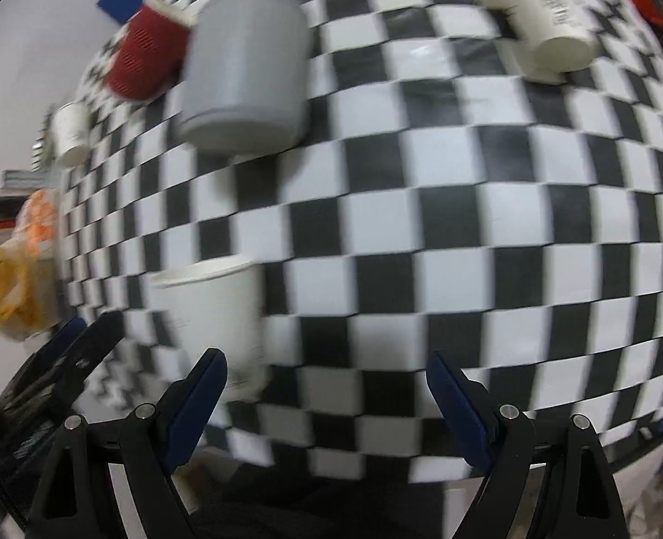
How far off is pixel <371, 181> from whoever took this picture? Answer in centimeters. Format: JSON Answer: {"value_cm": 19.8}
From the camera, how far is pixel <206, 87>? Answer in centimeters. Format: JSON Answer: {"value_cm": 15.0}
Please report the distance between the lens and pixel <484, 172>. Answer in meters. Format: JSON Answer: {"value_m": 0.173}
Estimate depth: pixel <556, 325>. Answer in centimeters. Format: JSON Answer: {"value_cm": 16.4}
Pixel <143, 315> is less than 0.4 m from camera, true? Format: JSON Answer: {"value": true}
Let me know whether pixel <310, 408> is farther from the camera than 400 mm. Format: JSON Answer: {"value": false}
